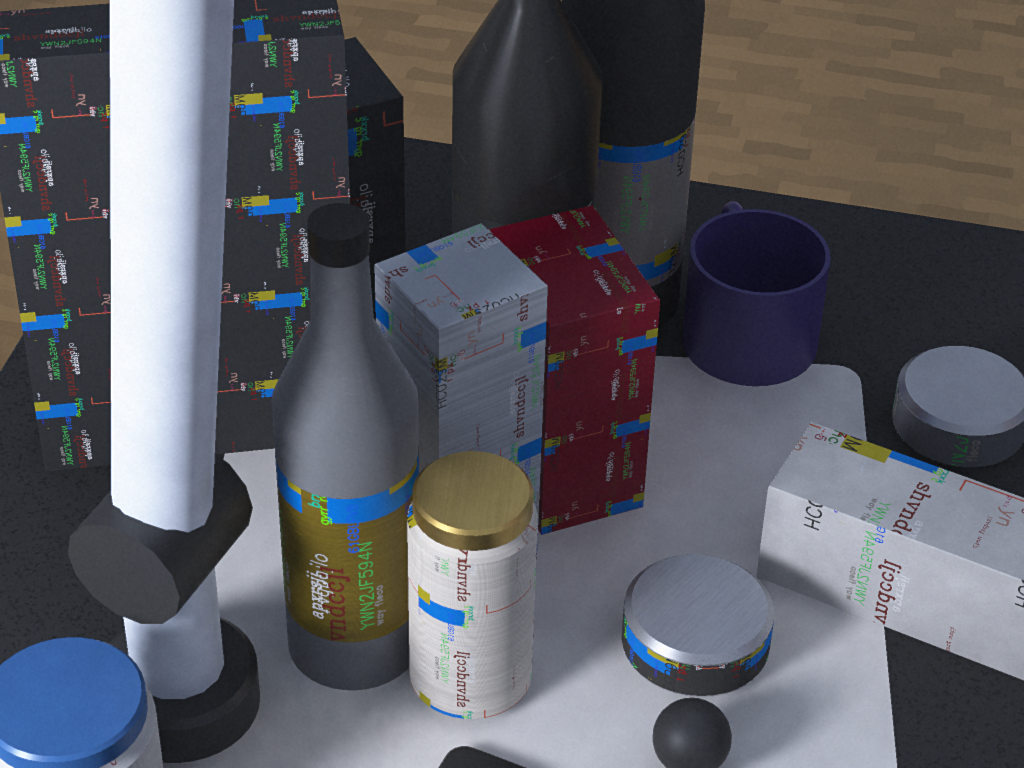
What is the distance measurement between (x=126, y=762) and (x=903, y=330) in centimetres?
65.4

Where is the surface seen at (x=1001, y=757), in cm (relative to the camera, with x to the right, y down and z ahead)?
(26.9, 20.5, 124.0)

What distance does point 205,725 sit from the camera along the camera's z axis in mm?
1206

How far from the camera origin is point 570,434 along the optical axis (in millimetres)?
1314

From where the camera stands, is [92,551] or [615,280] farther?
[615,280]

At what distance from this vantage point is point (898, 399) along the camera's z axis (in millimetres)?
1422

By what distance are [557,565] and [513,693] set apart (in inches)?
4.69

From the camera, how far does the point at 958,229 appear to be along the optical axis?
5.247 feet

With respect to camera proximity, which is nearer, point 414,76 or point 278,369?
point 278,369

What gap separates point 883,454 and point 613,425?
0.517 feet

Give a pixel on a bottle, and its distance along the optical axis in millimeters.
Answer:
[345,471], 1155 millimeters

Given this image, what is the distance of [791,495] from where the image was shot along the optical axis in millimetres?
1285

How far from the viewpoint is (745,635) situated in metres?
1.26

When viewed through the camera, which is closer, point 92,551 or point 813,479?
point 92,551

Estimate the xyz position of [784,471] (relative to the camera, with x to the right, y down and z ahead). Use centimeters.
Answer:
(15.7, 5.0, 129.9)

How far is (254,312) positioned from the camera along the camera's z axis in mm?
1339

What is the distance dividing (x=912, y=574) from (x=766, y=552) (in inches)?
3.58

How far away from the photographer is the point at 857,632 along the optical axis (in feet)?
4.29
